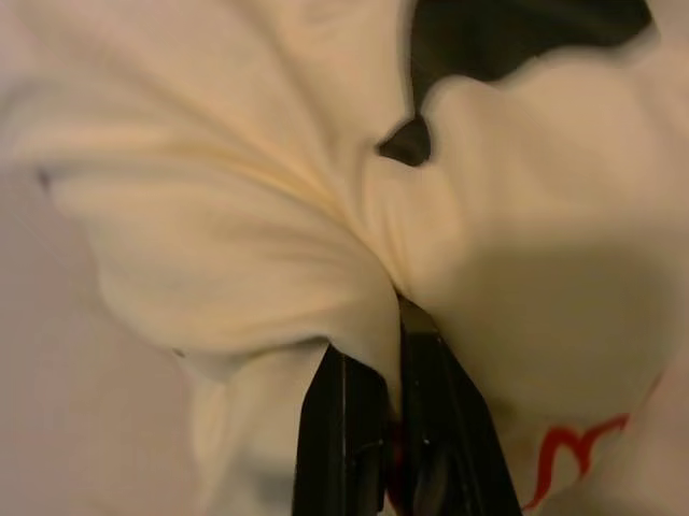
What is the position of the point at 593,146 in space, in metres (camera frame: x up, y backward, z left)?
(0.026, -0.105, -0.057)

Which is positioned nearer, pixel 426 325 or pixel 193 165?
pixel 426 325

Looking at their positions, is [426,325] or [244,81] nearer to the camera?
[426,325]

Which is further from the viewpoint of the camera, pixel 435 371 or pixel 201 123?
pixel 201 123

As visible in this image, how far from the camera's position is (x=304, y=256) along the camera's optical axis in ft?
0.30

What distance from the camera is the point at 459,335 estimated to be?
0.10 meters

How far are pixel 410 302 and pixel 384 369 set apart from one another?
0.71 inches

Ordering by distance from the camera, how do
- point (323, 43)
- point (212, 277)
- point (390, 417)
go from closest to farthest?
point (390, 417) → point (212, 277) → point (323, 43)

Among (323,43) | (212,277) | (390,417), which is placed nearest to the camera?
(390,417)

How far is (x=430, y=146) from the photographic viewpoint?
11.0 cm

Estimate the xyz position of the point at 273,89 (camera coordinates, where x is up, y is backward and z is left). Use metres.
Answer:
(0.044, -0.118, 0.021)

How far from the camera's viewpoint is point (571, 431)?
0.338 ft

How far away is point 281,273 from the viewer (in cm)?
9.1

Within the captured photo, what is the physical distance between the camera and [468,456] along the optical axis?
0.219 feet

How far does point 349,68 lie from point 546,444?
0.353 ft

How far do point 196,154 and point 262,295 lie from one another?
44mm

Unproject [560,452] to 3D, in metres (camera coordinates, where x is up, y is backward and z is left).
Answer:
(-0.046, -0.104, -0.049)

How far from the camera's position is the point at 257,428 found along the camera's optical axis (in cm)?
9.8

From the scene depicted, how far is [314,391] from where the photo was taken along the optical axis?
7.4cm

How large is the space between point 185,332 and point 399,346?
5.2 centimetres

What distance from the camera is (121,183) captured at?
0.379ft

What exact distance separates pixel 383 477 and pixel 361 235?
51 mm
